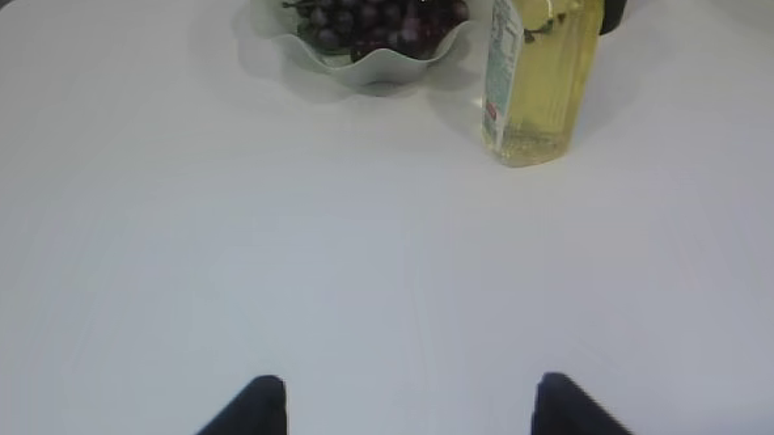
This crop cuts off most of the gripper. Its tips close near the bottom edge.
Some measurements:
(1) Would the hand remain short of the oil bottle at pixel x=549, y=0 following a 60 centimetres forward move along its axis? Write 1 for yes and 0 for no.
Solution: 0
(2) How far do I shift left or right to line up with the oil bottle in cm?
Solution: right: 8.8 centimetres
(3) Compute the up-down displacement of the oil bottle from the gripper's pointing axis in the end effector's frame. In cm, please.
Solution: up: 7.2 centimetres
